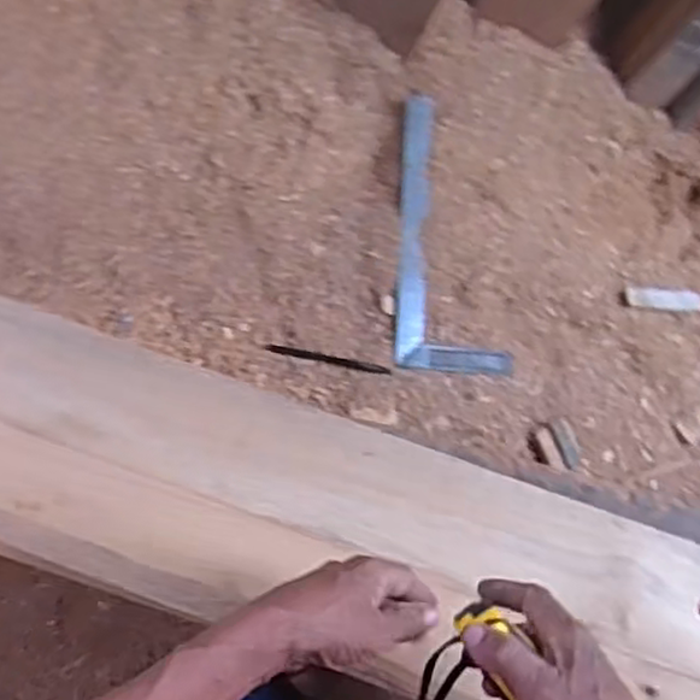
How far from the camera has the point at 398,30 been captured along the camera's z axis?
1.00 metres

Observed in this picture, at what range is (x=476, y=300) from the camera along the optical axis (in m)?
0.97

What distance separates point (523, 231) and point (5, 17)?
630 millimetres

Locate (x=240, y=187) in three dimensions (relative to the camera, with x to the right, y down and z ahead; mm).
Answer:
(-126, -176, 984)

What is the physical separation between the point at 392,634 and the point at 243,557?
0.19m

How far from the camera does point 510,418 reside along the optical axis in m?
0.94

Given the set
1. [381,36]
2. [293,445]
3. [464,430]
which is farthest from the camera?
[381,36]

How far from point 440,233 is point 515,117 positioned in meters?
0.15

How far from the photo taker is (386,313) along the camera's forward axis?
3.122 ft

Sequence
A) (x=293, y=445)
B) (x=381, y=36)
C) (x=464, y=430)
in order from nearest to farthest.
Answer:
(x=293, y=445), (x=464, y=430), (x=381, y=36)

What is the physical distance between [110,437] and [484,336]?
17.85 inches

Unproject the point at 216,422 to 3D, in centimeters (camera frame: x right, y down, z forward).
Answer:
(-11.2, 6.3, 69.7)

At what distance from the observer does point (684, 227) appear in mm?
1101

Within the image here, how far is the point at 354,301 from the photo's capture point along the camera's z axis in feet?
3.14

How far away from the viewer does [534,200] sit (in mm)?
1006

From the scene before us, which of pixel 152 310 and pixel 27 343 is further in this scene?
pixel 152 310

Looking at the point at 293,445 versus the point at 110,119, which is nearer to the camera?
the point at 293,445

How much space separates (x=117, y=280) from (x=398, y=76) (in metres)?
0.39

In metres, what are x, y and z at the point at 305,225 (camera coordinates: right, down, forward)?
(-0.052, -0.131, 0.969)

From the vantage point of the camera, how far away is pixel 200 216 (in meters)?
0.98

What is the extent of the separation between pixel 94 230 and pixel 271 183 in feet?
0.67

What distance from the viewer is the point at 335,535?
2.289 feet
